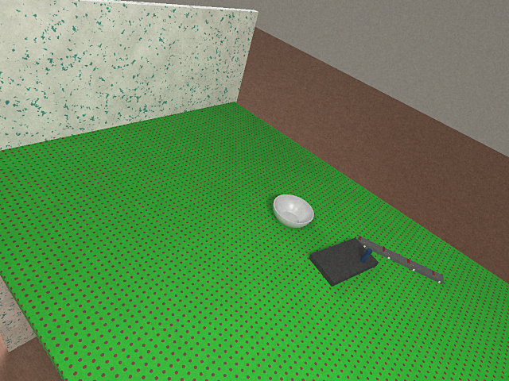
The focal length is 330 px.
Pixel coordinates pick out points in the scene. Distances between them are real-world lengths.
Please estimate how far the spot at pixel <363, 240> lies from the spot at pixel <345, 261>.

approx. 11.3 cm

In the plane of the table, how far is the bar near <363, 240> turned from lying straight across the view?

approx. 23°

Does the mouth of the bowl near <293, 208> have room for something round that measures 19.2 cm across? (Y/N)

N

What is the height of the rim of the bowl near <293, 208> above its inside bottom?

approx. 3.8 cm

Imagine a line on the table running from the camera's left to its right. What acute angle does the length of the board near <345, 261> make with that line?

approx. 32°

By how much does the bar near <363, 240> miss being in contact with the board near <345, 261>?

approx. 0.7 cm

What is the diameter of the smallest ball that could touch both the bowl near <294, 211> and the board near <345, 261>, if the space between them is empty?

approx. 7.0 cm

